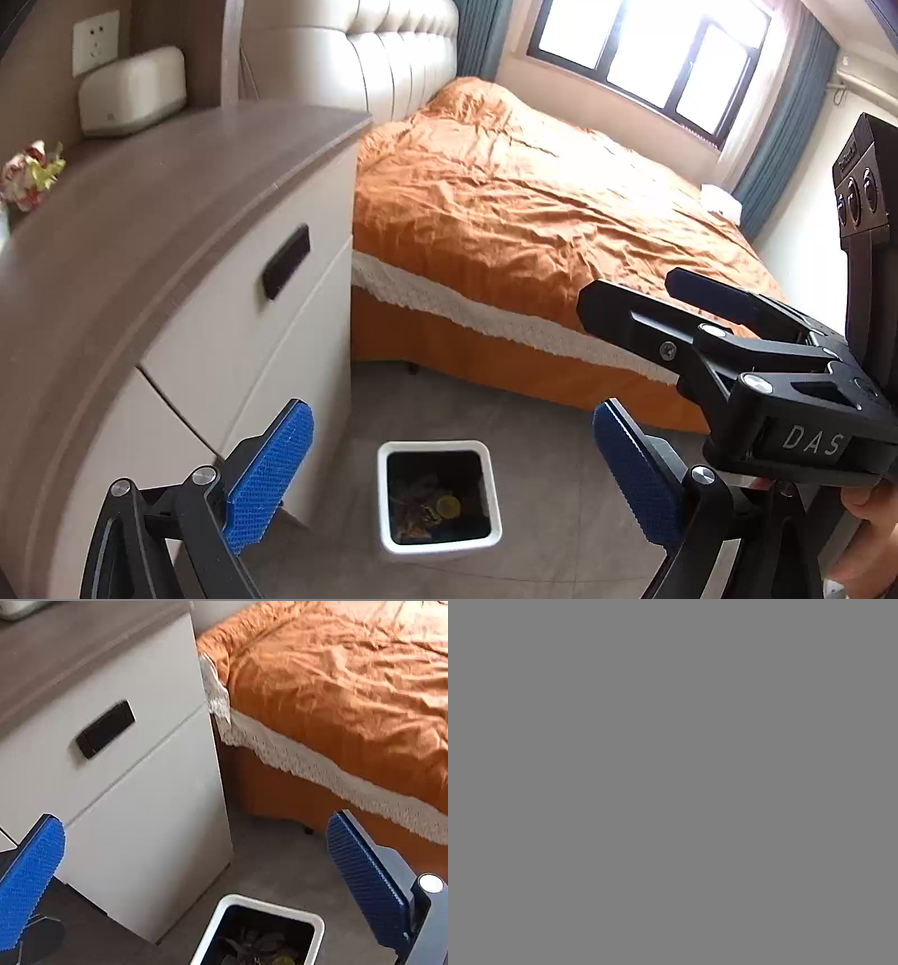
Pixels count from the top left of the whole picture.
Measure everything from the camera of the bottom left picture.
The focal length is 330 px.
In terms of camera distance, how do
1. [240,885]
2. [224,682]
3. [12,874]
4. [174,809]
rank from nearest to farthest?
[12,874], [174,809], [224,682], [240,885]

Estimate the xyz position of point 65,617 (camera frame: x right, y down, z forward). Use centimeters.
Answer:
(-21.3, -21.7, 35.7)

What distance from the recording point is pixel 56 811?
0.335 metres

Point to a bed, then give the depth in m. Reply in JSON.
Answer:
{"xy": [435, 677], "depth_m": 0.601}

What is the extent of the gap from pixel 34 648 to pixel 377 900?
385 mm

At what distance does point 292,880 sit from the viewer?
0.918 meters

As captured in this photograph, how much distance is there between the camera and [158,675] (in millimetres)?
370

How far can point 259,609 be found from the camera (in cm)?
71.1

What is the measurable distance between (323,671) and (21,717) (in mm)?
586

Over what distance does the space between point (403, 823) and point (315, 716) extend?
289 millimetres

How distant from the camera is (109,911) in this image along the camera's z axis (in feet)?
1.704

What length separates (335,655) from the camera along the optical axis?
2.201ft

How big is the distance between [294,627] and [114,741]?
24.71 inches

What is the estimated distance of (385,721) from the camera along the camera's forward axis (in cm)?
55.2

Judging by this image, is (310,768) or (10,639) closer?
(10,639)

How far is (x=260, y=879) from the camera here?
0.931 m

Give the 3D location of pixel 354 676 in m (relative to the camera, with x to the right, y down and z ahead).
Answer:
(0.283, -0.216, 0.626)

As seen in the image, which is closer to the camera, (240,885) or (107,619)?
(107,619)
